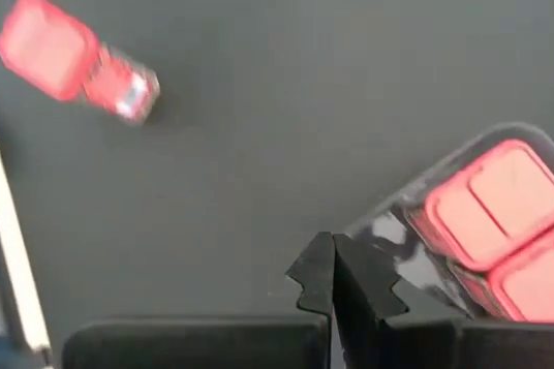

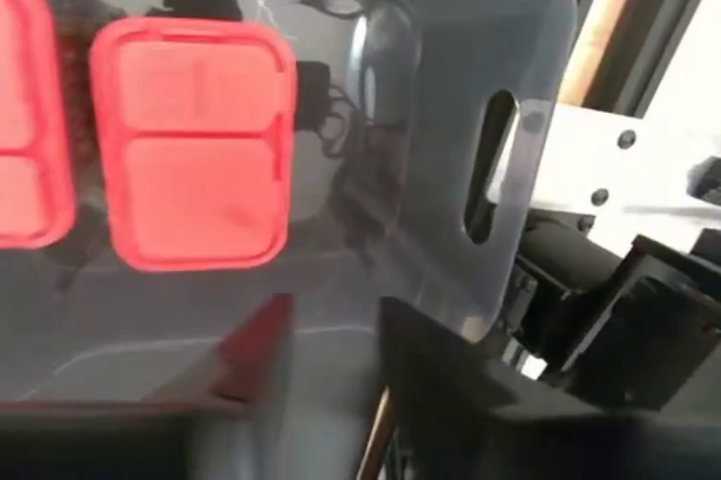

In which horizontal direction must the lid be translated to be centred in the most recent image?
Right

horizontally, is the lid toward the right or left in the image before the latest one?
Right

